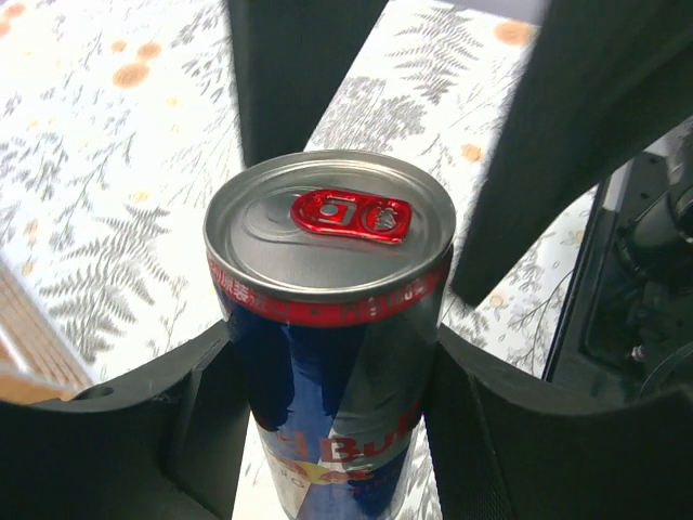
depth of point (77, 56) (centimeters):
46.8
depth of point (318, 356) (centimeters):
7.8
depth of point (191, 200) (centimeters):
37.2
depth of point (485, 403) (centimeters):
7.1
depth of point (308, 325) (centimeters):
7.3
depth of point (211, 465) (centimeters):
9.5
